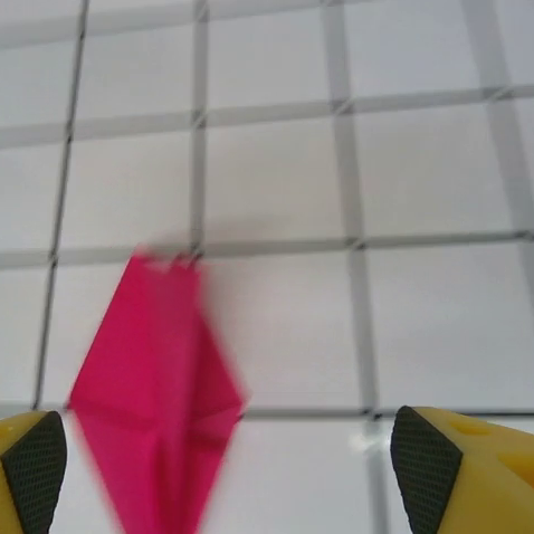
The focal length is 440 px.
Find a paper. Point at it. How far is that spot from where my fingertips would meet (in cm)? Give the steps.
Where the fingertips would meet: at (228, 433), depth ≈ 9.3 cm
Paper: at (155, 397), depth ≈ 24.8 cm
Forward = object depth - fingertip depth = 24.8 - 9.3 = 15.5 cm
Right of the fingertips ≈ -3.7 cm
Down from the fingertips ≈ 3.7 cm
Straight-line distance = √(forward² + right² + down²) = √(15.5² + (-3.7)² + 3.7²) = 16.4 cm
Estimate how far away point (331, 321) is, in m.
0.26
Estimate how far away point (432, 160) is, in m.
0.28
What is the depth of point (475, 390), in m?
0.24
